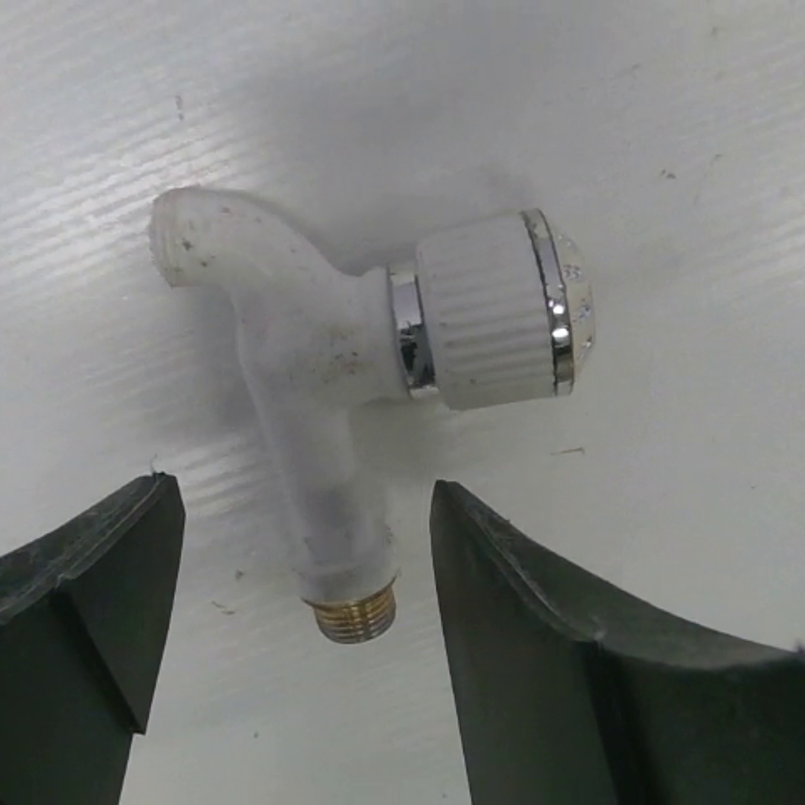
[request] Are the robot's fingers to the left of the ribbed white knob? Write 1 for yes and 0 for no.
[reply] 1
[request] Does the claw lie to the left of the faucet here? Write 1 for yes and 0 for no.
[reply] 1
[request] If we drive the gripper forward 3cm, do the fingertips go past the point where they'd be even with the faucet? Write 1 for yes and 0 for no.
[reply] 1
